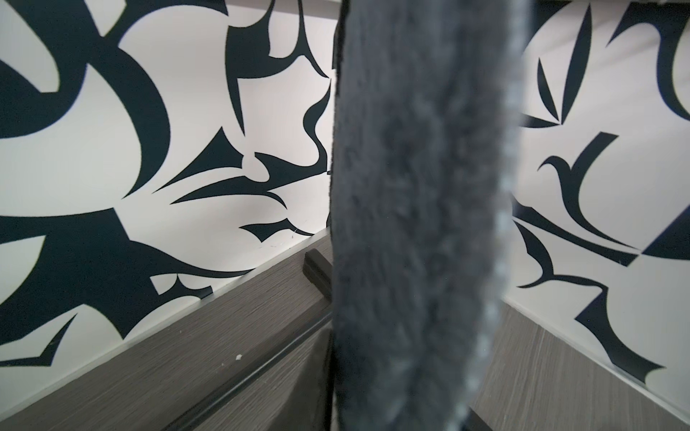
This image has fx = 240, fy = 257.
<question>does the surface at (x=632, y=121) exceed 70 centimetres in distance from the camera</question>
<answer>No</answer>
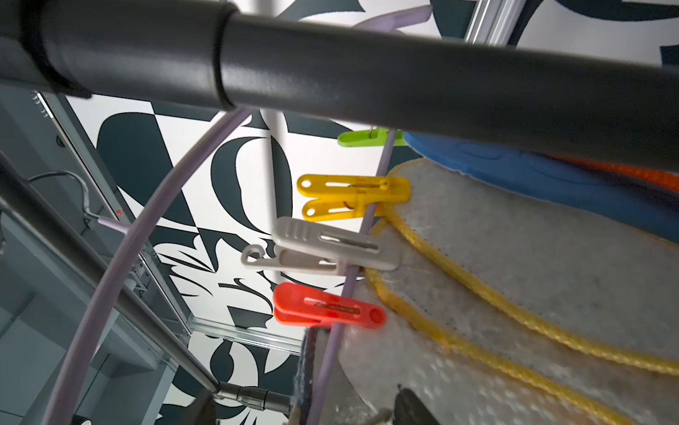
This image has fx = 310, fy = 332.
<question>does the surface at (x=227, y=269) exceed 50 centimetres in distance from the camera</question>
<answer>Yes</answer>
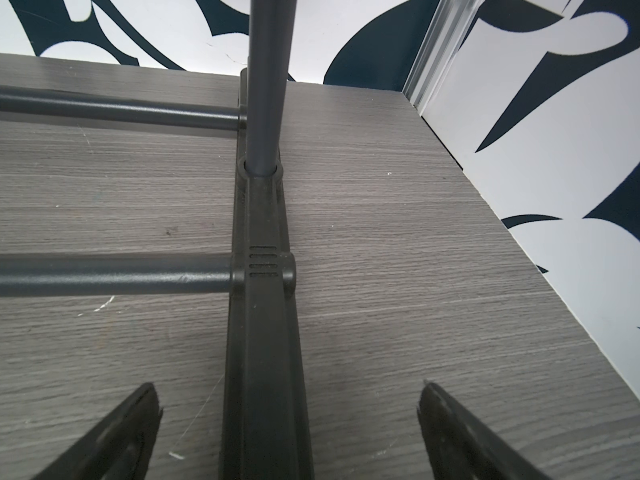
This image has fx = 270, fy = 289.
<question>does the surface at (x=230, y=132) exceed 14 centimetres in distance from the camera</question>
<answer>Yes</answer>
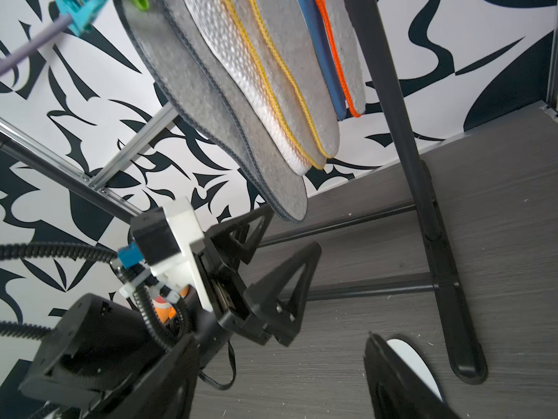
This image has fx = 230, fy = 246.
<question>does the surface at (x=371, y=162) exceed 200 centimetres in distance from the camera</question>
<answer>No</answer>
